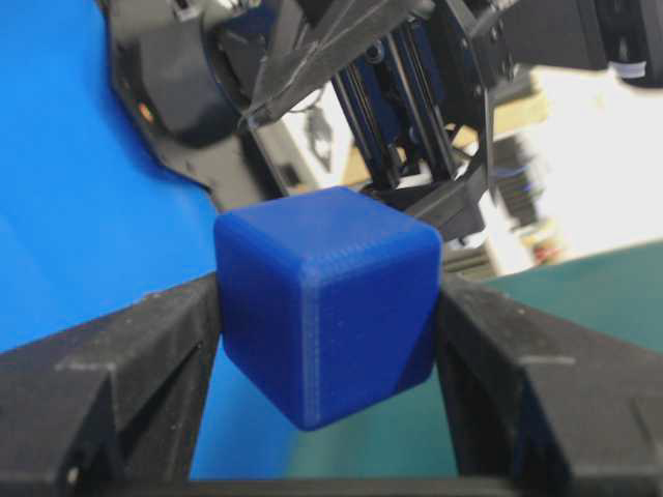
> the depth at the surface at [211, 257]? Answer in centimeters. Leave out the unit.
67.9
> So how far is the surface at [454, 356] from the surface at [28, 243]? Answer in centimeters. Leave out the unit.
43.2
> How much distance separates the camera from the surface at [580, 430]? Answer in centimeters. Leave out the unit.
7.8
> Could you check if the surface at [568, 350] is closer to the camera than 5 cm?
Nope
> For this image, determine the depth of the surface at [306, 113]. Answer in centimeters. Leave out the unit.
109.9
> What's the distance to the surface at [28, 243] from the camera position? Answer in centimeters. Leave out the unit.
48.8
> Give the depth of the surface at [470, 402] relative to the camera. Answer in centimeters. Leave out the unit.
12.6
> Given 25 cm, is the surface at [454, 356] nearer the camera than that?
Yep
